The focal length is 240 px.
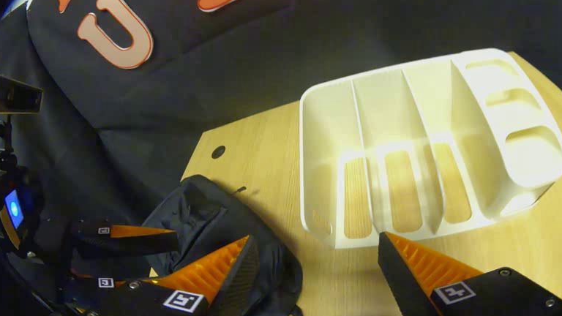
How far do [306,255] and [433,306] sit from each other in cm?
32.9

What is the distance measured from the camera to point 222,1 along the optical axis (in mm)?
385

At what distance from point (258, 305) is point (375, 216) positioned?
0.255 metres

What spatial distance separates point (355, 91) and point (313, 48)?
0.804 ft

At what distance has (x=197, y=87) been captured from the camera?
0.638 metres

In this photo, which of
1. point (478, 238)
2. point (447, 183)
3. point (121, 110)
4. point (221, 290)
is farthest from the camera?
point (121, 110)

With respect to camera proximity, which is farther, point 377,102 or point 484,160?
point 377,102

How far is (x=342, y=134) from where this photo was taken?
15.93 inches

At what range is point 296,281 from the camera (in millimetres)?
333

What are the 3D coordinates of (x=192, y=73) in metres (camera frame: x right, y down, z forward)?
(-0.255, -0.263, 0.589)

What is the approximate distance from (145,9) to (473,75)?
2.268ft

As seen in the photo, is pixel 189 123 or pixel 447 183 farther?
pixel 189 123

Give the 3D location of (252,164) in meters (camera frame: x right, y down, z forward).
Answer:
(-0.075, 0.019, 0.606)

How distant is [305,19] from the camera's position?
0.419m

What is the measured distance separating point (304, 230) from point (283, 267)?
8.9 cm

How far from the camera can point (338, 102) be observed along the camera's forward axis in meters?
0.348

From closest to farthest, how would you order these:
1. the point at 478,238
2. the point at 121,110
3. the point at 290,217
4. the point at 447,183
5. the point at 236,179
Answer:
1. the point at 478,238
2. the point at 447,183
3. the point at 290,217
4. the point at 236,179
5. the point at 121,110

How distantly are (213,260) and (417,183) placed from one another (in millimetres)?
354

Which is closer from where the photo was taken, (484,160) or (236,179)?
(484,160)

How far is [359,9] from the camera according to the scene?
14.71 inches

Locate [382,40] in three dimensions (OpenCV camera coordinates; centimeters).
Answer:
(22.5, -30.6, 43.7)

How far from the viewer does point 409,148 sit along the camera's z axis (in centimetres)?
39.5

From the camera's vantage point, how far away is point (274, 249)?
0.365m
